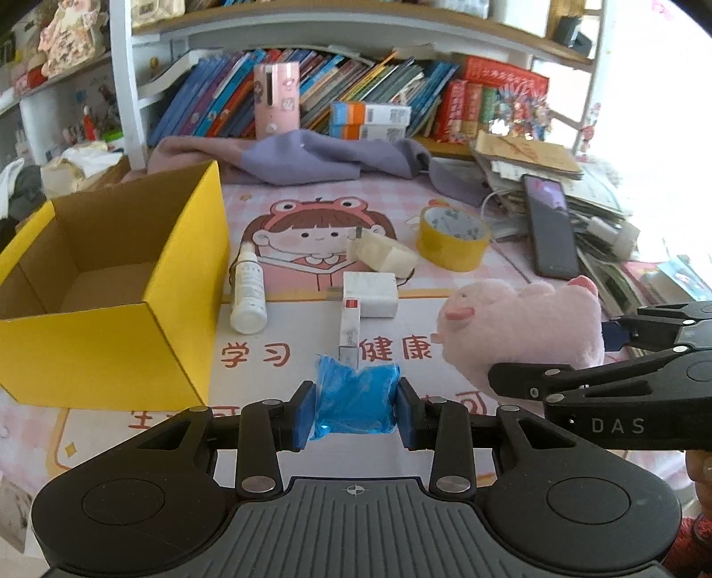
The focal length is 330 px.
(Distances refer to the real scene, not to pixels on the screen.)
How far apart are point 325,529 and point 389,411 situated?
0.084 m

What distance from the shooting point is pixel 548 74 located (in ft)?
1.984

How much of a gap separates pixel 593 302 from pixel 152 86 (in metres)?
0.739

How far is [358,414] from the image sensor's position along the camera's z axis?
0.431ft

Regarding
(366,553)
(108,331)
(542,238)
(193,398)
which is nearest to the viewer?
(366,553)

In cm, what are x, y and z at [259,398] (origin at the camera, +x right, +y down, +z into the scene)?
(-7.6, 7.0, 24.0)

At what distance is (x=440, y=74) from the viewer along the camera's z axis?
529 mm

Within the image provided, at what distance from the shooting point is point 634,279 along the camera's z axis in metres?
0.318

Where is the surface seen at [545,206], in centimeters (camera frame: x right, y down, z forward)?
(26.1, -13.9, 39.5)

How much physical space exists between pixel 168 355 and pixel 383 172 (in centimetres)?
49.7

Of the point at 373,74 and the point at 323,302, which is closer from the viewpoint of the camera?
the point at 323,302

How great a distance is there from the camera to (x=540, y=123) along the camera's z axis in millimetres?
549

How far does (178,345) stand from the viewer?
0.610ft

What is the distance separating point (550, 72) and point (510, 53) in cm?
11.7

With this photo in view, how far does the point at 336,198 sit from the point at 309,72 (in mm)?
288

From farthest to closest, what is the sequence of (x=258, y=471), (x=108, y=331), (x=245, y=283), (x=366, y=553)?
(x=245, y=283) → (x=108, y=331) → (x=258, y=471) → (x=366, y=553)

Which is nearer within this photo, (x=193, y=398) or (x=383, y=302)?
(x=193, y=398)

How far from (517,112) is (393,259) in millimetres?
485

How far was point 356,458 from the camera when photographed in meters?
0.212

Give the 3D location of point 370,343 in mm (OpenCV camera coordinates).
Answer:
(11, 32, 286)

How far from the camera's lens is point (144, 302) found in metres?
0.146

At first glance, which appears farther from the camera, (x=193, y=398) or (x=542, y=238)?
(x=542, y=238)

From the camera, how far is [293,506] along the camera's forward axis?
53 mm
